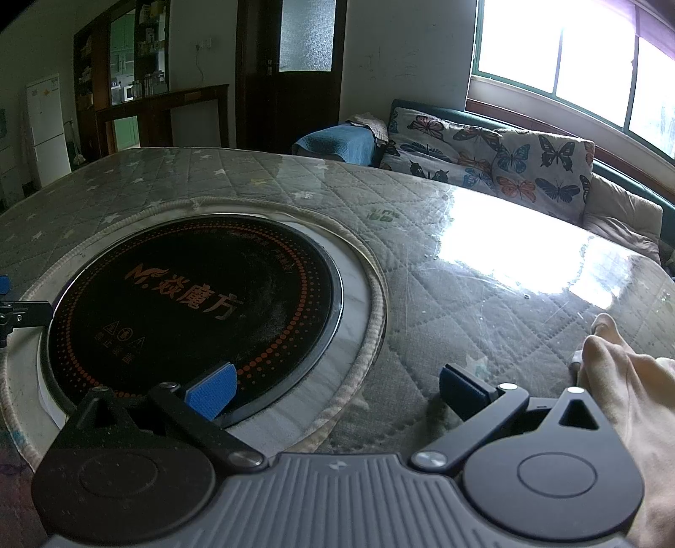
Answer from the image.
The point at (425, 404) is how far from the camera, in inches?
Roughly 5.8 in.
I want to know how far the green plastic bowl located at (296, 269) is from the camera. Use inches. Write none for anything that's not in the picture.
none
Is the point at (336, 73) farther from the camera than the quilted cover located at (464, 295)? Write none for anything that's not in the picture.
Yes.
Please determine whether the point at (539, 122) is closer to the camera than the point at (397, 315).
No.
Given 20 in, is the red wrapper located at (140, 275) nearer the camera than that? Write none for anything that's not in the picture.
none
